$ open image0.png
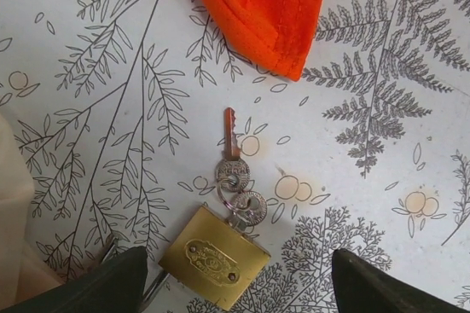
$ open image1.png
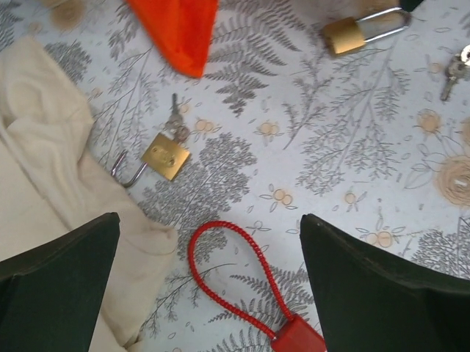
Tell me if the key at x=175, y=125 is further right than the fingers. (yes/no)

No.

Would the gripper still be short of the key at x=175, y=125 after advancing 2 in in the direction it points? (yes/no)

Yes.

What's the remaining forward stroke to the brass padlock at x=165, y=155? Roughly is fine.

5 in.

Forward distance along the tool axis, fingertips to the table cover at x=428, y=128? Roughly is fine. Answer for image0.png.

2 in.

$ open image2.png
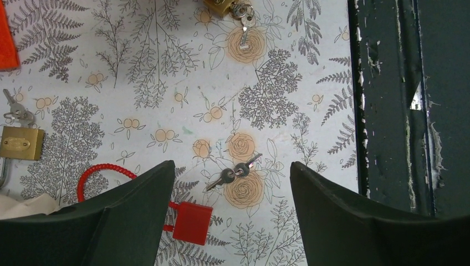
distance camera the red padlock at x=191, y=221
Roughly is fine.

8 in.

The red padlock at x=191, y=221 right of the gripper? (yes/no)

No.

